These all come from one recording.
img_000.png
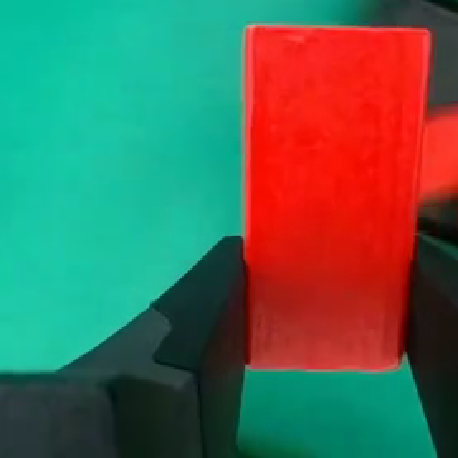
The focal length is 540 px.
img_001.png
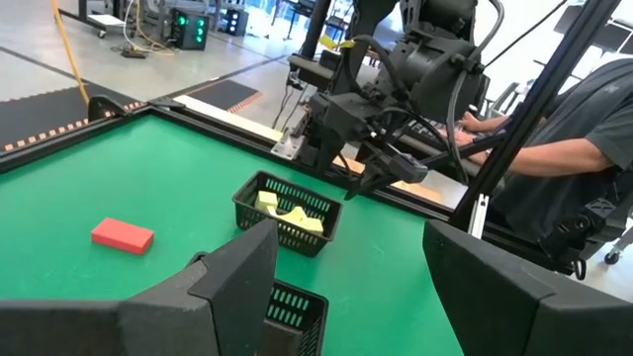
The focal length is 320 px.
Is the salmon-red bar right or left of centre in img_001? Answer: Left
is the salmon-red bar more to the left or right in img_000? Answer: Right
